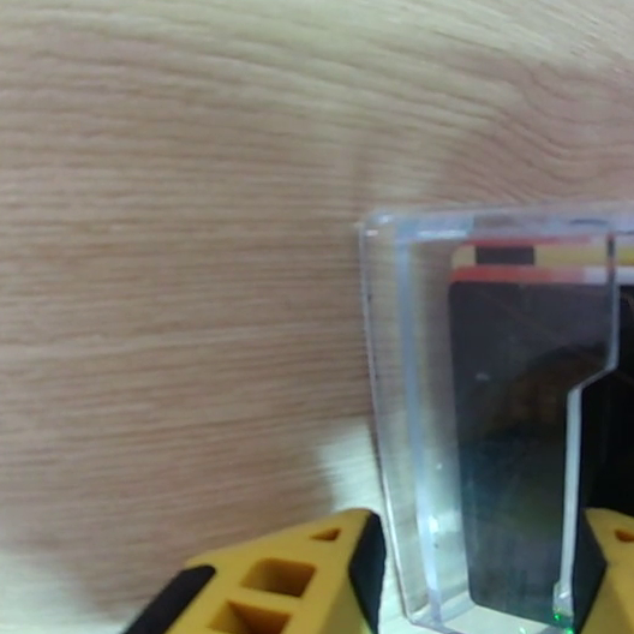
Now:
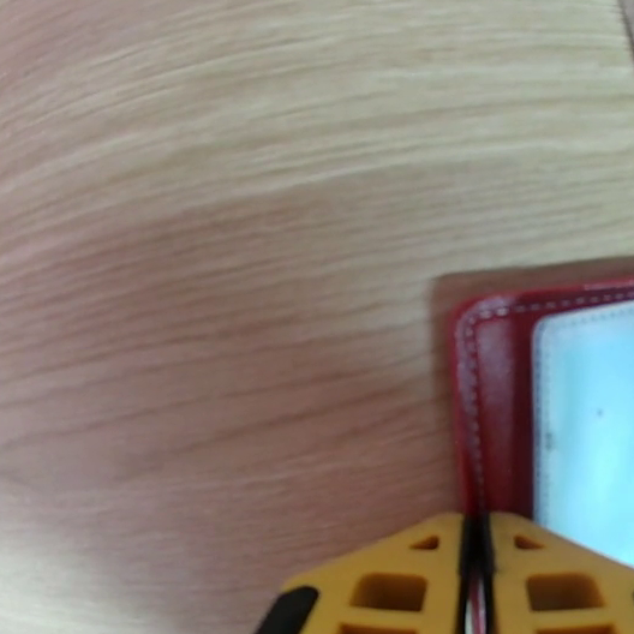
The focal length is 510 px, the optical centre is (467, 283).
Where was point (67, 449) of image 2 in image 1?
out of view
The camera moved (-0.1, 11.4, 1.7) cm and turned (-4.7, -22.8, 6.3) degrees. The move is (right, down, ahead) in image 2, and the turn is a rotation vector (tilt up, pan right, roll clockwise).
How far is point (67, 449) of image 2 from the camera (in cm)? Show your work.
Match in image 1: out of view, so can't triangulate
Depth by eye ≈ 6.7 cm
